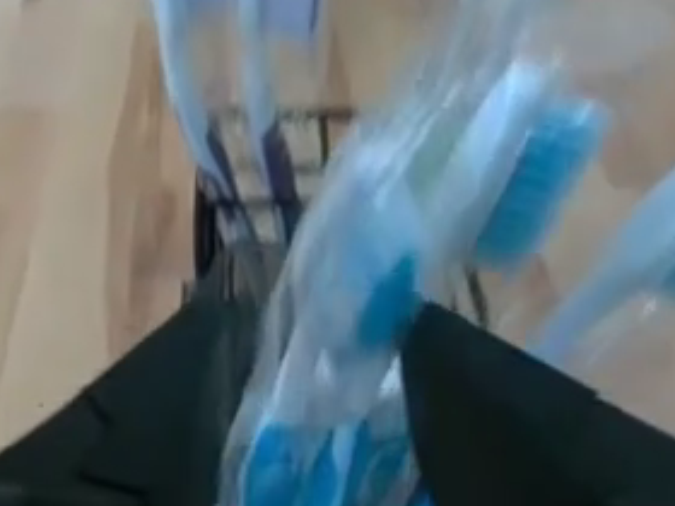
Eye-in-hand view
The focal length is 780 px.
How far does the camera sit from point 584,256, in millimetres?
372 millimetres
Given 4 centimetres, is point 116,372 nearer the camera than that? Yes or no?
no
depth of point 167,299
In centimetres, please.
33.2 centimetres
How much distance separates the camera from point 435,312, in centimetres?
10.1 centimetres
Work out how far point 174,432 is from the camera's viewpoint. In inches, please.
2.7 inches
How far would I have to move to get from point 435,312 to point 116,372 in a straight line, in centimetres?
4.1 centimetres
